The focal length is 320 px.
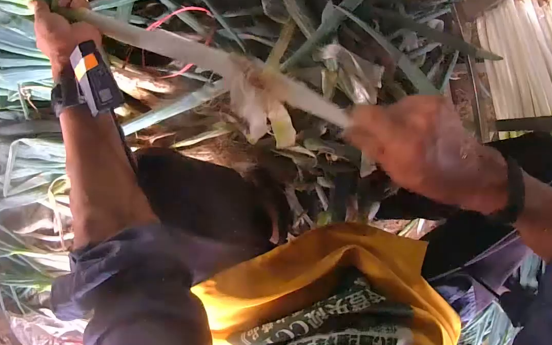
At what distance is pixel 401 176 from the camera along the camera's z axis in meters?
0.26

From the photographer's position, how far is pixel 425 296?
14.49 inches

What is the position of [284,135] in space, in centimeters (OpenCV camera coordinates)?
(1.2, -4.8, 41.8)

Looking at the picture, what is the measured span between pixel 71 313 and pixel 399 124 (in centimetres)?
31.2

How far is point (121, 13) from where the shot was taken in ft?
2.00

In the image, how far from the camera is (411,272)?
38.4 cm

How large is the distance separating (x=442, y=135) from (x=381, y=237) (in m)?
0.25

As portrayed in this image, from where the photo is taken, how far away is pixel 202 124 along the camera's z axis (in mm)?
685

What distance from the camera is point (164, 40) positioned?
295mm

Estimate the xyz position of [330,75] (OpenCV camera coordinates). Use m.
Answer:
(0.107, -0.181, 0.574)

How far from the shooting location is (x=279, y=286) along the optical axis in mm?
384

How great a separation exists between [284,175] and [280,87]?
480 mm

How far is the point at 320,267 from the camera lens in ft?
1.32

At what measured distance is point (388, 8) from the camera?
2.462ft

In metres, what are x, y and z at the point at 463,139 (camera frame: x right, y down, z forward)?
(0.167, -0.026, 0.244)

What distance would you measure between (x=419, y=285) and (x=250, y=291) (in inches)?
8.81
